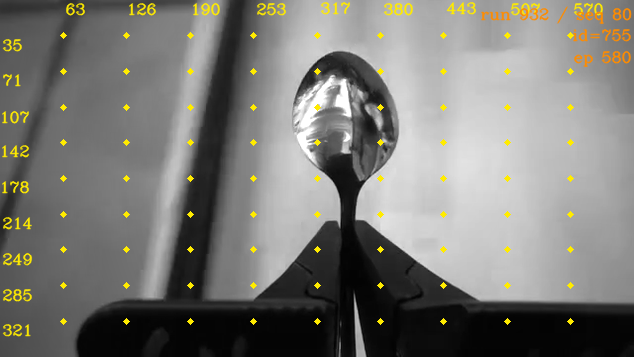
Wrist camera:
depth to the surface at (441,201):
18.0cm
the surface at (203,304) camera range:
3.6cm
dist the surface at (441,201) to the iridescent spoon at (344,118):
10.9cm
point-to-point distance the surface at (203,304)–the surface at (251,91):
19.8cm
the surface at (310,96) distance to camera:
10.1cm
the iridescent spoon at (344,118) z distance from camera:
9.5cm
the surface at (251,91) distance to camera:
21.6cm
